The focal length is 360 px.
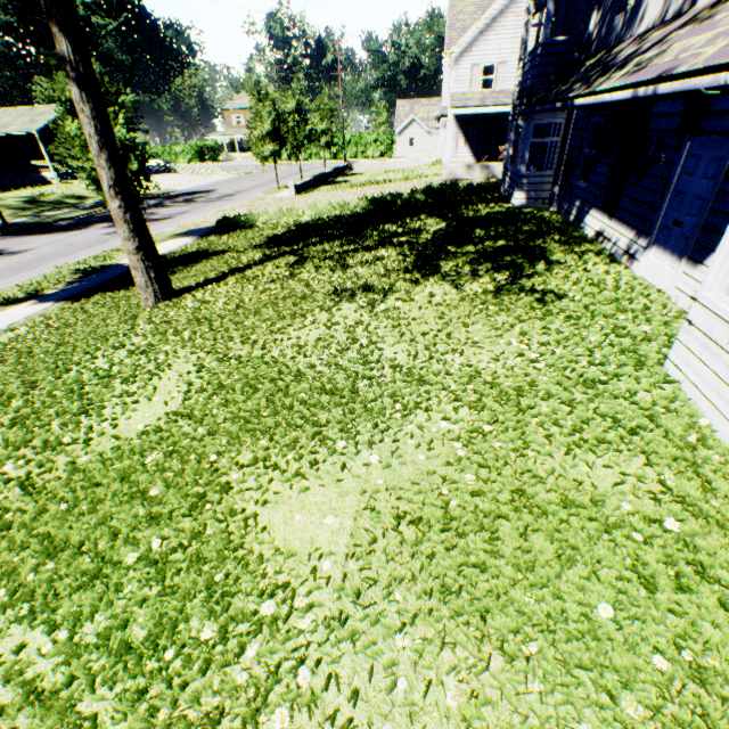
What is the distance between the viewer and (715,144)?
5.20 metres

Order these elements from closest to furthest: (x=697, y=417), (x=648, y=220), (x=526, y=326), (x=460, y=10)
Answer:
(x=697, y=417)
(x=526, y=326)
(x=648, y=220)
(x=460, y=10)

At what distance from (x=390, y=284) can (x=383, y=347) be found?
8.63 feet

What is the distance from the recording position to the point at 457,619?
247cm

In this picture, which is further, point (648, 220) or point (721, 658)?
point (648, 220)

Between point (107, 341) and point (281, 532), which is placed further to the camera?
point (107, 341)

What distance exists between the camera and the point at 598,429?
12.0 feet

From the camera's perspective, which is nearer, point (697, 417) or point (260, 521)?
point (260, 521)

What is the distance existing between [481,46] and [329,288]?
1116 inches

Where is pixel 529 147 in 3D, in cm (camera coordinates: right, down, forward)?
(555, -732, 1230)

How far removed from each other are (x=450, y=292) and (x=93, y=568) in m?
6.66

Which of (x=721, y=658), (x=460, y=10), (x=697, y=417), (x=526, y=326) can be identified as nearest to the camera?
(x=721, y=658)

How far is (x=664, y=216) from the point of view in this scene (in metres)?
6.33

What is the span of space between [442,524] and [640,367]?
3.14 metres

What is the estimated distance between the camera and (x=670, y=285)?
6.00 metres

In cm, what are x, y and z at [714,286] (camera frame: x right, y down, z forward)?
(350, -78, 364)

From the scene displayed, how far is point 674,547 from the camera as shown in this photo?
265cm

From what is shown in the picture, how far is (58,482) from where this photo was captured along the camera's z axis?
4.16m

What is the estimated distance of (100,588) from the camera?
120 inches

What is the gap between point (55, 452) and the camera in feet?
15.6

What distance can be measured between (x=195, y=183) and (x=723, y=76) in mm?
42334

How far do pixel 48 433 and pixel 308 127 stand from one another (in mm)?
35151

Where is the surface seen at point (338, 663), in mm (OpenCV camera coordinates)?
(-167, 1947, 2373)
